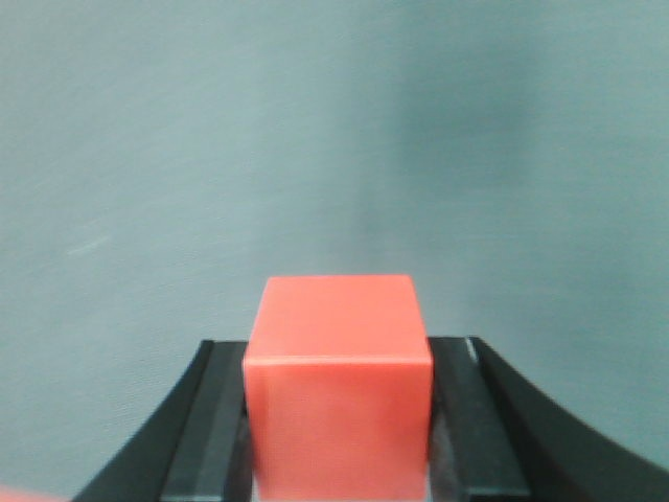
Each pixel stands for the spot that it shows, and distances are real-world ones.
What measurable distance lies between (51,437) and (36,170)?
5.80 inches

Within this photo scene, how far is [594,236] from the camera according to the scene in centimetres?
24.2

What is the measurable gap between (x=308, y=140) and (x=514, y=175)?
0.103m

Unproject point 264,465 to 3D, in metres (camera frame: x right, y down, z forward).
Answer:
(-0.013, 0.043, 0.096)

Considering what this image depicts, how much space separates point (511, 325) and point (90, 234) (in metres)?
0.225

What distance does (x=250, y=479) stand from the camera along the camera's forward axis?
0.093 m

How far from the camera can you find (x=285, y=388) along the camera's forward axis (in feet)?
0.299

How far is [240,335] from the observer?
0.269 m

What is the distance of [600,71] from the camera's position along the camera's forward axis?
24.3 cm

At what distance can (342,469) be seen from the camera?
0.098m

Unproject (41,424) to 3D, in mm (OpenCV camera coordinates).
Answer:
(-161, 105, 286)

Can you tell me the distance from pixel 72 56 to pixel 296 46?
0.126 meters

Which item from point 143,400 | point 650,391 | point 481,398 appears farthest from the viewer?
point 143,400

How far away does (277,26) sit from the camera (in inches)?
10.59

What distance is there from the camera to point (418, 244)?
256mm

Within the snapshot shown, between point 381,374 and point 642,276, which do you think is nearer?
point 381,374

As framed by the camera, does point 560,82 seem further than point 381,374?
Yes

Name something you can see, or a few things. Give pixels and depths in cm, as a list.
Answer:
- magnetic block [338,387]: 9.1 cm
